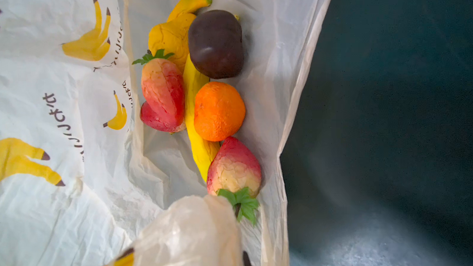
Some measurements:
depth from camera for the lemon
24.7 cm.

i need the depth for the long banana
21.6 cm.

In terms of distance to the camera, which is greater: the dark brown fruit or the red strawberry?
The farther one is the red strawberry.

